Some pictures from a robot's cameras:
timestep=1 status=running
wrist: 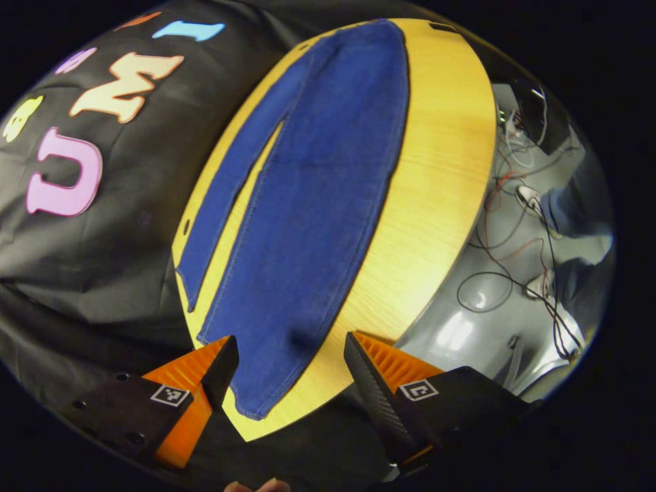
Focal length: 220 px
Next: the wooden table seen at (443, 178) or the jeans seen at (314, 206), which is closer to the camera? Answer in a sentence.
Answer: That would be the wooden table.
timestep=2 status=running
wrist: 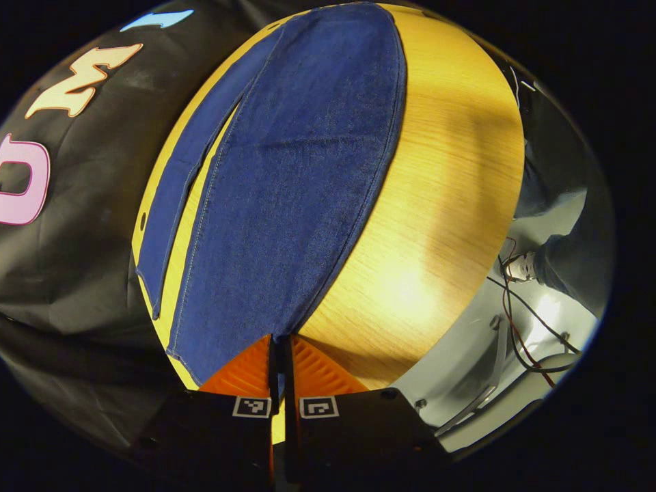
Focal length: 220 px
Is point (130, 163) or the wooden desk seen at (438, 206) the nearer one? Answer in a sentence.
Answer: It's the wooden desk seen at (438, 206).
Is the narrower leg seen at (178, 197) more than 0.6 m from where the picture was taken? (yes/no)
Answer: no
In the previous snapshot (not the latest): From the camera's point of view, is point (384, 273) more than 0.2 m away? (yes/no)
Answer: no
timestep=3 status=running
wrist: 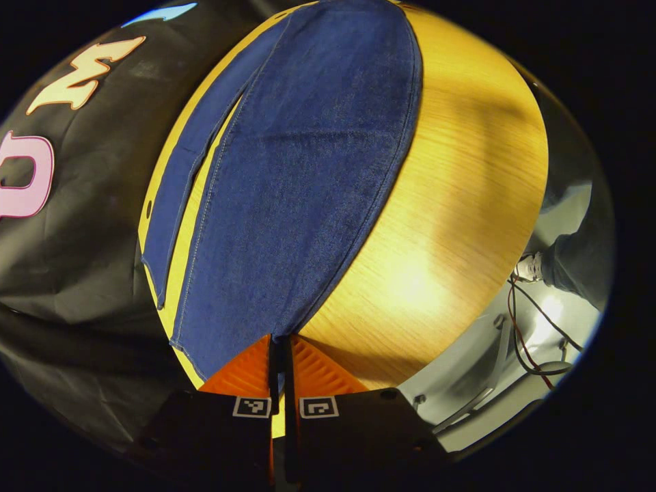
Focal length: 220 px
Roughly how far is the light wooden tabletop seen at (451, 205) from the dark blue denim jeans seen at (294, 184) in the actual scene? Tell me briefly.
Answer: 0.104 m
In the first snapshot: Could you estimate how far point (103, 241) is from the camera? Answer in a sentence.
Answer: That's 0.442 m.
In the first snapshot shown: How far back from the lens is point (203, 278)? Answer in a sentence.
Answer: The depth is 0.371 m.
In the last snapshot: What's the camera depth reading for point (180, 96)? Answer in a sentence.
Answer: It's about 0.401 m away.
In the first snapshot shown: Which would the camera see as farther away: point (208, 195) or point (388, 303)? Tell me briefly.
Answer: point (208, 195)
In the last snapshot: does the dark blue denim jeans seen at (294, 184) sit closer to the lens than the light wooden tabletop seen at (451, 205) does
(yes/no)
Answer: no
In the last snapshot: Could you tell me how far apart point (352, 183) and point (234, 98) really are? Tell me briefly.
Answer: Around 0.254 m.
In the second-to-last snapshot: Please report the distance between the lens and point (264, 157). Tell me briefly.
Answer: 0.177 m or so.
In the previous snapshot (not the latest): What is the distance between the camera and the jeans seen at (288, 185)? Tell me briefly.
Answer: About 0.157 m from the camera.
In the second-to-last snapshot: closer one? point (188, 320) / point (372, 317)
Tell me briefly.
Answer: Point (372, 317).
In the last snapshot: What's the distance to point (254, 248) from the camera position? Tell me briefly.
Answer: 0.166 m, roughly.
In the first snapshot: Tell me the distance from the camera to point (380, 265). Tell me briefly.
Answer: Roughly 0.162 m from the viewpoint.
